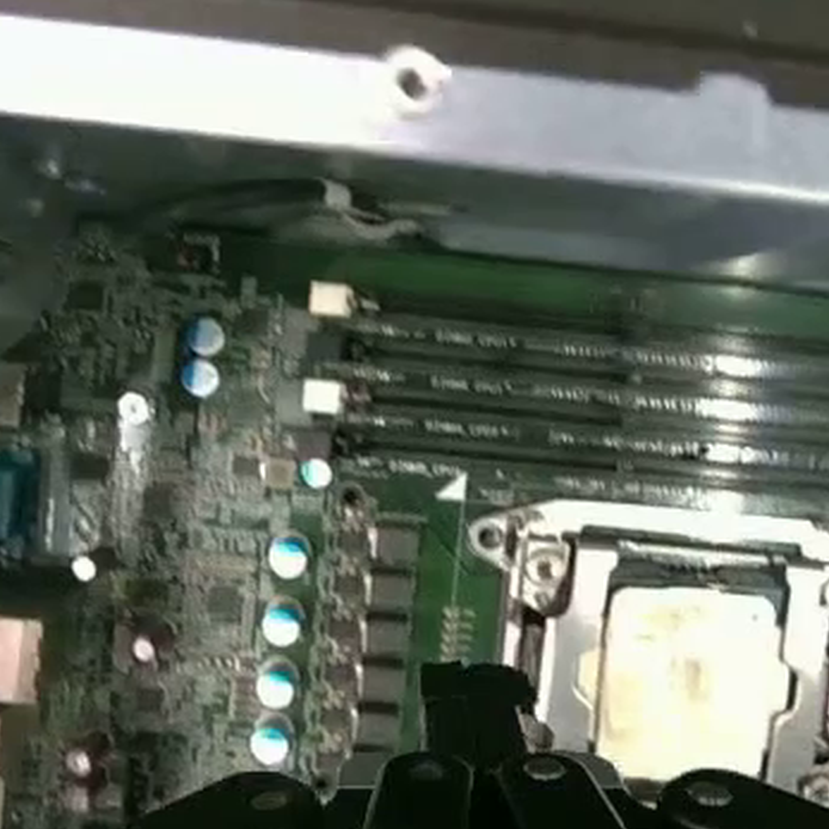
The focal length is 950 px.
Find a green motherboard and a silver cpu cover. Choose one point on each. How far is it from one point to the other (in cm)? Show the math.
Green motherboard: pixel (278, 433), depth: about 21.4 cm
Silver cpu cover: pixel (686, 641), depth: about 21.2 cm
Gap across the image: about 10.3 cm
Depth gap = 21.4 - 21.2 = 0.2 cm
Straight-line distance = sqrt(gap across the image^2 + depth gap^2) = sqrt(10.3^2 + 0.2^2) = 10.3 cm
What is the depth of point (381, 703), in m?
0.212
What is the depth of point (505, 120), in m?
0.067
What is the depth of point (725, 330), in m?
0.219
